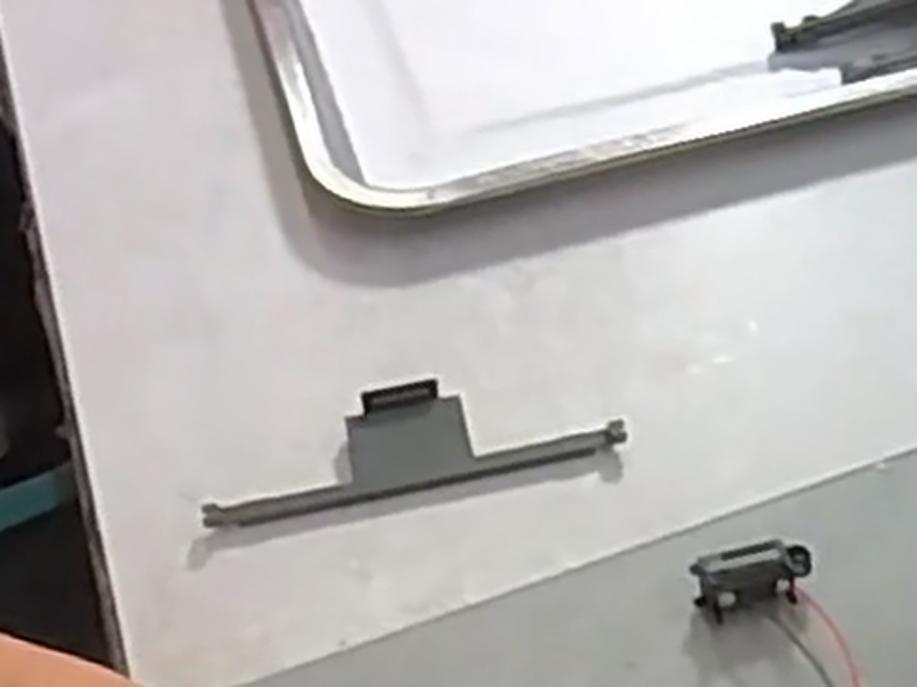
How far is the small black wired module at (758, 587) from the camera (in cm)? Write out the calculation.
Opposite edges: (693, 595), (812, 563)
True span: about 3.7 cm
Span in pixels = sqrt((812 - 693)^2 + (595 - 563)^2) = 123 px
Focal length: about 1440 px
Depth = focal length * true span / span in pixels = 1440 * 3.7 / 123 = 43.3 cm
